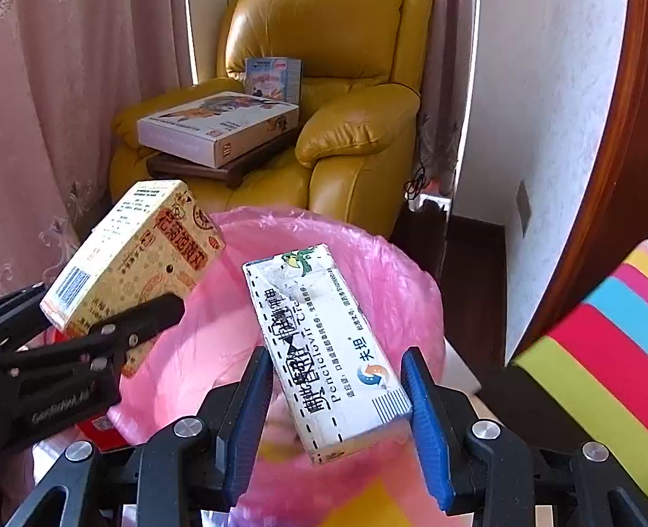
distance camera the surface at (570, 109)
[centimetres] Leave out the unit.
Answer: 68.6
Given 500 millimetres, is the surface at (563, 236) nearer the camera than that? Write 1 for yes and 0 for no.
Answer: 0
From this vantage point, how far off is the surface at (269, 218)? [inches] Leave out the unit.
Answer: 13.2
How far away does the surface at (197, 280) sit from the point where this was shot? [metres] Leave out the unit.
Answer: 0.199
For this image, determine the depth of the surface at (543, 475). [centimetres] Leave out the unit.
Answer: 6.1
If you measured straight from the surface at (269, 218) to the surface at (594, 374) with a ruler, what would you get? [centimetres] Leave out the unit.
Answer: 30.3
